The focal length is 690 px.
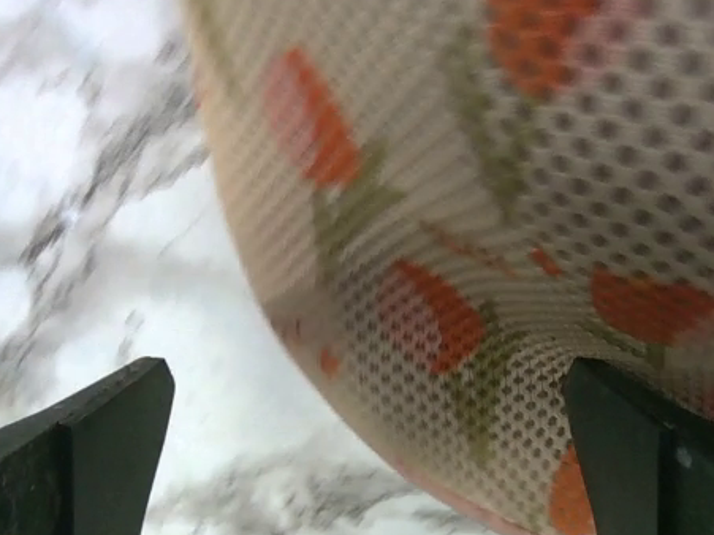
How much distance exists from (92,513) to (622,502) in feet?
0.282

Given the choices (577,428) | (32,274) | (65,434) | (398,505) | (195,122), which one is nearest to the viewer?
(65,434)

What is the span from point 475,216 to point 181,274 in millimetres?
101

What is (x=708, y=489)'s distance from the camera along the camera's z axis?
0.264ft

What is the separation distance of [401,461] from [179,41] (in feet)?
0.380

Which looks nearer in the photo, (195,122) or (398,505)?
(195,122)

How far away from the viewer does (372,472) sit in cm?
19.7

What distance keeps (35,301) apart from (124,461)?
132 millimetres

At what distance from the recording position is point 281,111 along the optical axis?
147 mm

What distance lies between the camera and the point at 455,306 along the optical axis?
0.478 ft

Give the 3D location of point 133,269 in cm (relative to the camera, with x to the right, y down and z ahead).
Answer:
(-6.6, 0.1, 20.8)

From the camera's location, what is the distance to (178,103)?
17.6cm

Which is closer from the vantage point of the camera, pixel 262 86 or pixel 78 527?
pixel 78 527

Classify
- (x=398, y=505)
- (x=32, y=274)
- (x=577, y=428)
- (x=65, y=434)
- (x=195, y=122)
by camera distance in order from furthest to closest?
(x=32, y=274) > (x=398, y=505) > (x=195, y=122) > (x=577, y=428) > (x=65, y=434)

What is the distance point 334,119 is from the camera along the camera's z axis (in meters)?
0.140

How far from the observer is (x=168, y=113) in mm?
178

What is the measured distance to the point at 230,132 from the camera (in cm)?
16.0

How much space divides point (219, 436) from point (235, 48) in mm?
126

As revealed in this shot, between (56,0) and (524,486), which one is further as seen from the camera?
(56,0)

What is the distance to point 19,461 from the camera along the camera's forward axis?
3.58 inches

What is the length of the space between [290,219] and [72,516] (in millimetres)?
78

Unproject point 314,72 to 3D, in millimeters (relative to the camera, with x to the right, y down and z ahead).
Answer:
(-8, -39, 138)

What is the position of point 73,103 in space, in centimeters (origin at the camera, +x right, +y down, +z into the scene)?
(-7.7, -4.5, 19.2)
